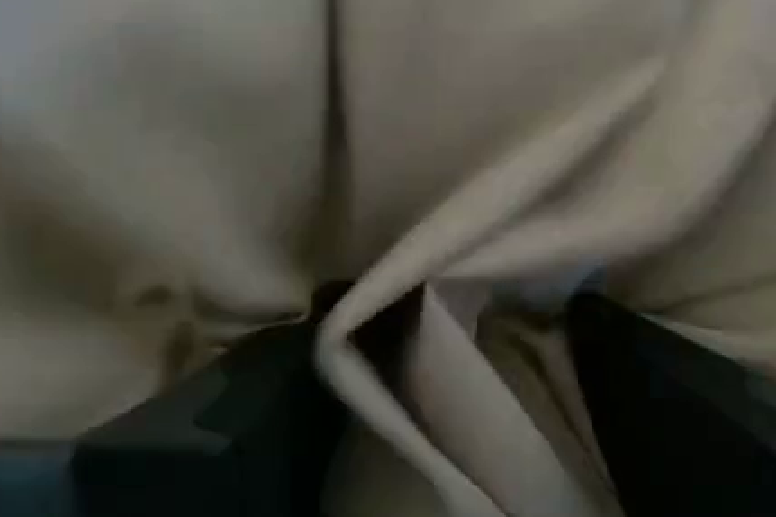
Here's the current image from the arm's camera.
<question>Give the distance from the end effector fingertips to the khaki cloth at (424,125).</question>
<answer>3.9 cm.</answer>
